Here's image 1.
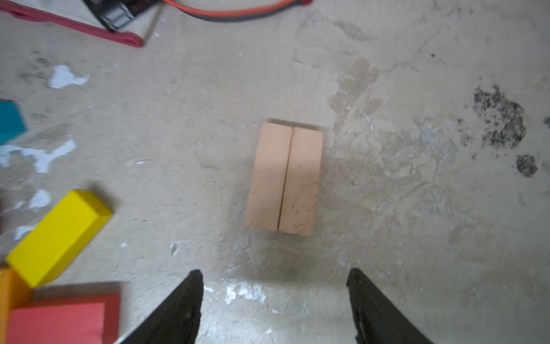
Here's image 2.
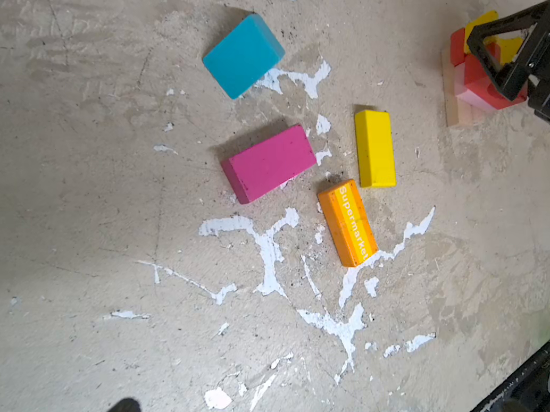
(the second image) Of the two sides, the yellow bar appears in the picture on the right.
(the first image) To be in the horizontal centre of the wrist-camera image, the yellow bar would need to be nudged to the right.
